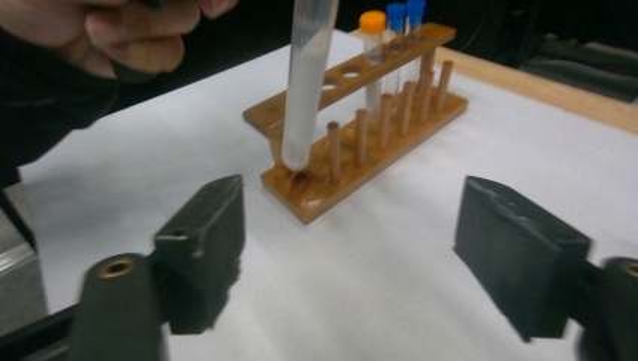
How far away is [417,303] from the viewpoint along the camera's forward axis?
22.2 cm

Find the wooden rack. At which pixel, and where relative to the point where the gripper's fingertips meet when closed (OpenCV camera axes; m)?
(361, 143), offset (0.029, -0.038, 0.171)

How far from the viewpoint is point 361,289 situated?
0.23m

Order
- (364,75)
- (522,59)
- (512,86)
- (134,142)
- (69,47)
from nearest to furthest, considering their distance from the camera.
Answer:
(69,47) < (364,75) < (134,142) < (512,86) < (522,59)

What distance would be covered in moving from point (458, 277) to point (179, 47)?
0.23 m

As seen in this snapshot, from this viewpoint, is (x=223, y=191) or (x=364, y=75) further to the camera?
(x=364, y=75)

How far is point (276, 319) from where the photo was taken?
0.726ft

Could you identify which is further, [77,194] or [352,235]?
[77,194]

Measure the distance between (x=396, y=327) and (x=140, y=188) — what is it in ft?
0.89

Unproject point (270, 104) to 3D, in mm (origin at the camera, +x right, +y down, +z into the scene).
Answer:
(-38, -60, 259)

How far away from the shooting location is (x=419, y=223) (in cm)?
27.0

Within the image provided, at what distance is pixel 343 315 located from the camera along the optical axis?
220 mm

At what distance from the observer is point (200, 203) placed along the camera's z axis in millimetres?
81

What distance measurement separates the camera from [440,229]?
263mm

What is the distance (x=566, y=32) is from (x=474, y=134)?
196.8 cm

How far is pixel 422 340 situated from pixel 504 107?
29.3cm

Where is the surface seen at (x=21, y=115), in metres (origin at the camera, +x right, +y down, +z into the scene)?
(-0.203, -0.045, 0.223)

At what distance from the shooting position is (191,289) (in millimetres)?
69
